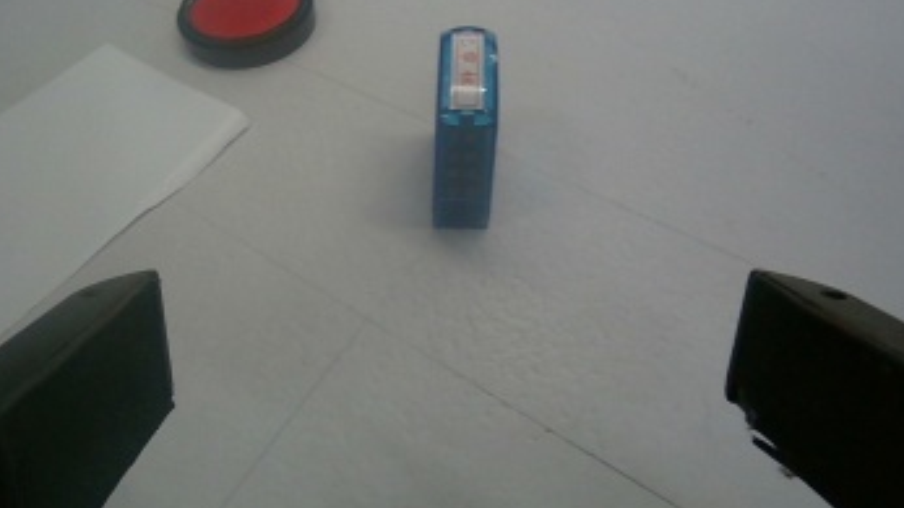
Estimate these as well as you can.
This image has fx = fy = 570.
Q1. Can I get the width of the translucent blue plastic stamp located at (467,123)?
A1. ~0.018 m

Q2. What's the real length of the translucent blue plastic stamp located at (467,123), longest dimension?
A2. ~0.070 m

